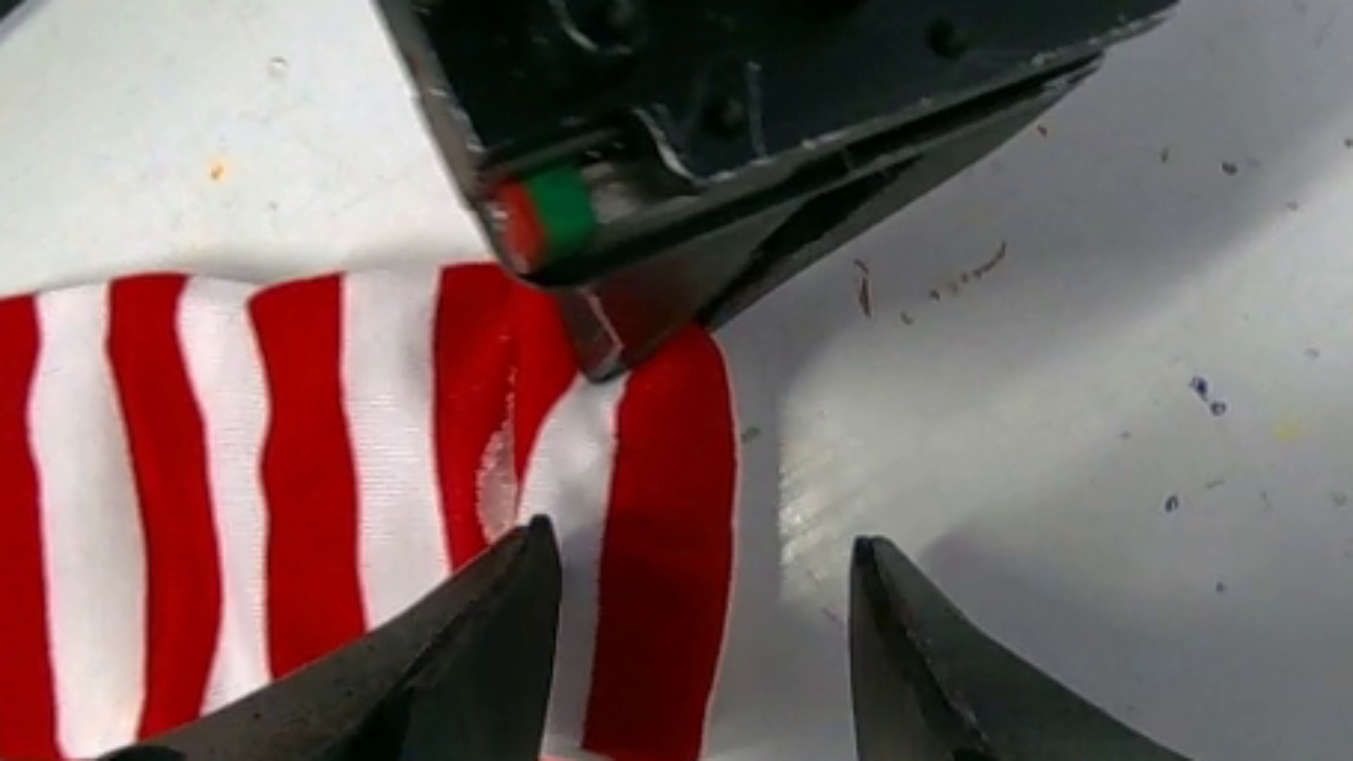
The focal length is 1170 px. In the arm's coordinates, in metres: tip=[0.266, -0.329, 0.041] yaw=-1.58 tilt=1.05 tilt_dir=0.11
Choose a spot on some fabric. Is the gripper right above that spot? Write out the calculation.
Fabric: at (102, 509)
Going straight down, the gripper lands at: (732, 563)
Offset right in the picture ≈ -0.109 m
Offset up in the picture ≈ 0.008 m
Picture right, in the arm's axes = (cos(yaw), sin(yaw)) = (cos(-1.58), sin(-1.58)) = (-0.009, -1.000)
Picture up, in the arm's axes = (-sin(yaw), cos(yaw)) = (1.000, -0.009)
Move = offset right × picture right + offset up × picture up = -0.109 × (-0.009, -1.000) + 0.008 × (1.000, -0.009) = (0.009, 0.109) m
New position = tip + move = (0.266, -0.329) + (0.009, 0.109) = (0.275, -0.220) m
Length of the move = √(0.009² + 0.109²) = 0.109 m
Lined up (within 0.02 m)? 0.109 ≥ 0.02, so no
